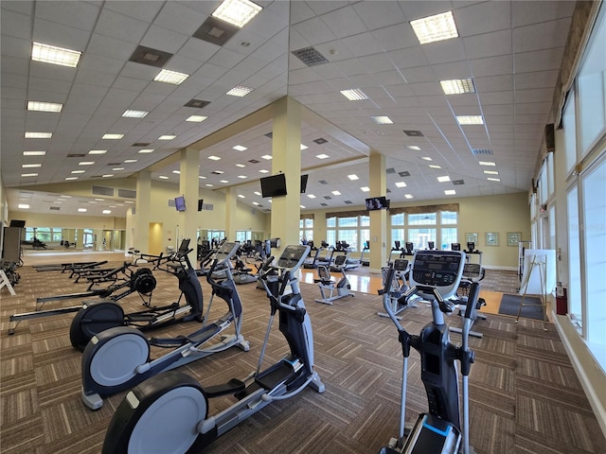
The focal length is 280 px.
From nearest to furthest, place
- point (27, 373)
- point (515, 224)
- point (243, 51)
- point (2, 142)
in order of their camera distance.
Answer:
point (27, 373), point (243, 51), point (2, 142), point (515, 224)

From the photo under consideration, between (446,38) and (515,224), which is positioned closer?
(446,38)

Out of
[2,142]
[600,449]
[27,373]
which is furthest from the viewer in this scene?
[2,142]

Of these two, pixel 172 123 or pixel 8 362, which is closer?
pixel 8 362

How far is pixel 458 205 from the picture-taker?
14258 millimetres

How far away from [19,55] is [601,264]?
6957mm

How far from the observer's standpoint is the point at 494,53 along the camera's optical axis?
138 inches

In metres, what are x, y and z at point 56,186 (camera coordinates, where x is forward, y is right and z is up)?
(13.29, -11.73, 1.91)

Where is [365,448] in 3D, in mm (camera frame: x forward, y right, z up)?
(1720, 382, -1367)

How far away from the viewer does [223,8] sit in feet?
10.8

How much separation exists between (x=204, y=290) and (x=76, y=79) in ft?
14.6

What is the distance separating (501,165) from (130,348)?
10016mm

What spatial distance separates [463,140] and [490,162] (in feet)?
7.49

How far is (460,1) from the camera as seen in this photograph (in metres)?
2.90

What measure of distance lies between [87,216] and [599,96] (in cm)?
2632

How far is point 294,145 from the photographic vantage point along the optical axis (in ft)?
22.2

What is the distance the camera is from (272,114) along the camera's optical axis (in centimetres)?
728

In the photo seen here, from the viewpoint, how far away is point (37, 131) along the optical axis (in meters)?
6.07

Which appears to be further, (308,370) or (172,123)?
(172,123)

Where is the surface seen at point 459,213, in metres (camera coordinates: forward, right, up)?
(14.24, 7.99, 0.70)

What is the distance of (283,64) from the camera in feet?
16.5

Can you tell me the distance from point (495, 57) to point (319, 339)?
167 inches

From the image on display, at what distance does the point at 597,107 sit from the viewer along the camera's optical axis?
278 centimetres
